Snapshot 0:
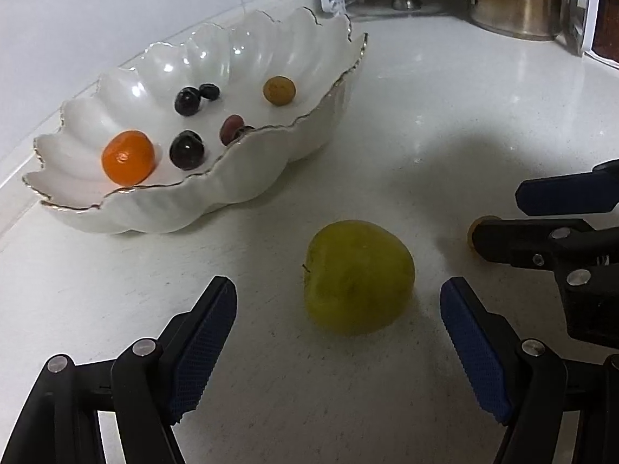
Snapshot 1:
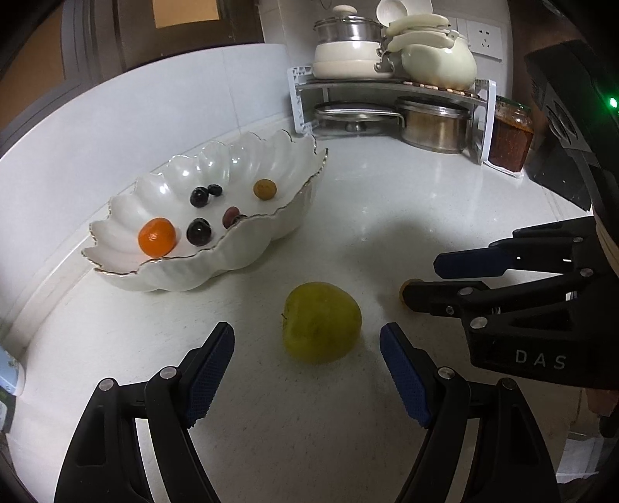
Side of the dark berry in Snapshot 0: left.
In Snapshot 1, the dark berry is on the left.
